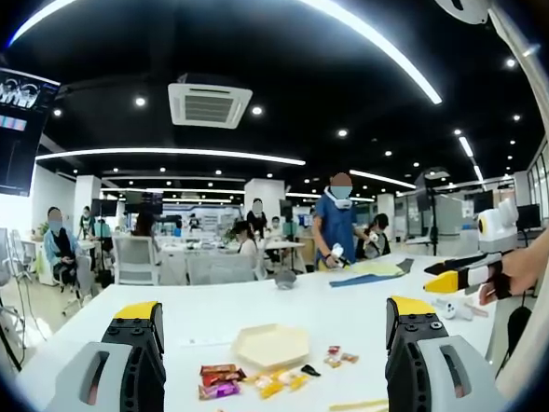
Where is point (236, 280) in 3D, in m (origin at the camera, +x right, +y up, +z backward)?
(-0.254, -0.494, -1.238)

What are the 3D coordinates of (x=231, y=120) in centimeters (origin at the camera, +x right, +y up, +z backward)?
(-58.2, 117.0, -248.7)

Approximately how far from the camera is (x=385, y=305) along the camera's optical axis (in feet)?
2.088

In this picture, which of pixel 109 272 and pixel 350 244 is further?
pixel 109 272

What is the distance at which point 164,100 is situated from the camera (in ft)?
7.256

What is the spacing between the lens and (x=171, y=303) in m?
0.705

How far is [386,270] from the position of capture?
1.151m

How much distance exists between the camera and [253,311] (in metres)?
0.698

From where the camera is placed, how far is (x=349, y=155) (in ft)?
14.519

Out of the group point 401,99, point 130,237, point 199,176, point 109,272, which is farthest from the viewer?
point 199,176

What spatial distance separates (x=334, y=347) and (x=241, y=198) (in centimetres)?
572.9

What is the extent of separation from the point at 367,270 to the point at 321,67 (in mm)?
2189

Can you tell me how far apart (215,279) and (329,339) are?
88.9 cm

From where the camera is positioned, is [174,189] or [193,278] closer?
[193,278]

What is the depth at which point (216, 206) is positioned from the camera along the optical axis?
5773mm

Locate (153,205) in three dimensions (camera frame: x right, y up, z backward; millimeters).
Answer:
(-1772, 16, -2507)

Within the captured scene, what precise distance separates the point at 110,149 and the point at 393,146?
609.5cm

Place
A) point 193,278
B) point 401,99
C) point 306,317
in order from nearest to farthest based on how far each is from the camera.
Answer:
point 306,317
point 193,278
point 401,99

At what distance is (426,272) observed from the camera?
0.927 metres

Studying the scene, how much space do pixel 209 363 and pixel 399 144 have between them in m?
4.665

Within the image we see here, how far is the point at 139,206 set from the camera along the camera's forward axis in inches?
93.30

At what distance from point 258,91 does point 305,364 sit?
2.761 m
